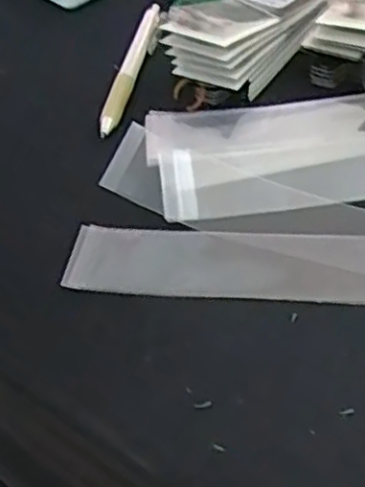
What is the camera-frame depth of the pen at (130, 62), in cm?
42.9
